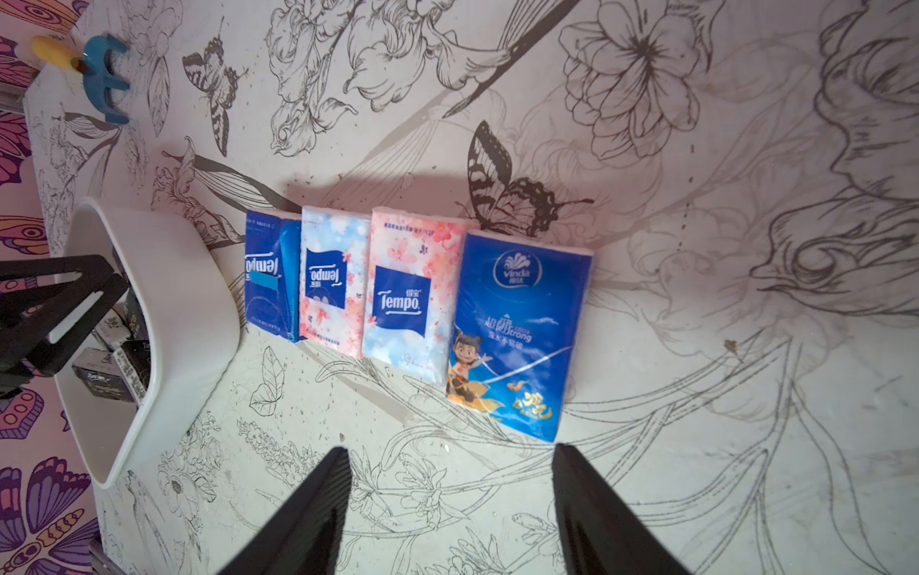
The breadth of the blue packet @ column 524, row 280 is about 2.0 inches.
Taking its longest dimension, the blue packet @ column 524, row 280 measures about 2.8 inches.
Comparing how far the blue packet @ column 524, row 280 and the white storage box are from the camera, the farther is the white storage box.
